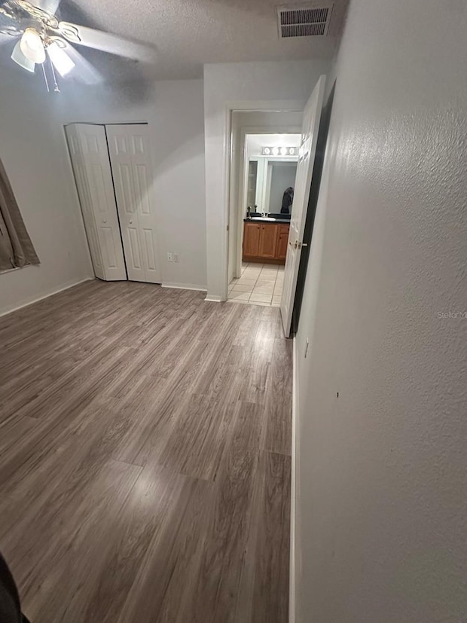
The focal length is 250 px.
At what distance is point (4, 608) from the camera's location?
1.50ft

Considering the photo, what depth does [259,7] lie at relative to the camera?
1.57m

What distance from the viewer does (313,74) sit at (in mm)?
2225

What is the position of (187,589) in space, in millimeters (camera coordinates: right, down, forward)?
(-170, 1020, 906)

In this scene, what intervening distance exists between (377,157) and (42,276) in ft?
12.5

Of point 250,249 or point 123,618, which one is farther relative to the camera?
point 250,249

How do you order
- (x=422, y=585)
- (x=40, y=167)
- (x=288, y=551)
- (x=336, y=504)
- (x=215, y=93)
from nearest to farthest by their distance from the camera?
(x=422, y=585) < (x=336, y=504) < (x=288, y=551) < (x=215, y=93) < (x=40, y=167)

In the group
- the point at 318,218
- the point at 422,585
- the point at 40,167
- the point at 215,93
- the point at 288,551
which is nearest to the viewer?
the point at 422,585

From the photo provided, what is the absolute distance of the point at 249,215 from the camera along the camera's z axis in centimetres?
531

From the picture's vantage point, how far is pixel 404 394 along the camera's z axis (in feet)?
1.13

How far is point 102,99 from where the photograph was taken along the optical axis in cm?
305

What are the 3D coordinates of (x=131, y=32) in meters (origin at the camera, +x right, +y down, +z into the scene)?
(-0.75, -2.05, 1.88)

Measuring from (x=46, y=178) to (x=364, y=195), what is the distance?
3874mm

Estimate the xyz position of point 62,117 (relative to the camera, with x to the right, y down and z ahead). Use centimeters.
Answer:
(-215, -243, 318)

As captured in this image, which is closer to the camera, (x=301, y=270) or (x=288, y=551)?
(x=288, y=551)

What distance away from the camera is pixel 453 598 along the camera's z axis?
217 millimetres

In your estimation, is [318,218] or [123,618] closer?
[123,618]

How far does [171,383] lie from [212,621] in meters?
1.23

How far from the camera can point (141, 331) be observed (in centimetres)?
259

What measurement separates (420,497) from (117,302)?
3.39 meters

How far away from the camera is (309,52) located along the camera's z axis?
2.07 meters

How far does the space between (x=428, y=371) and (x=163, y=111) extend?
12.1 ft

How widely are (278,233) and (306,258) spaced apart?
7.98 feet
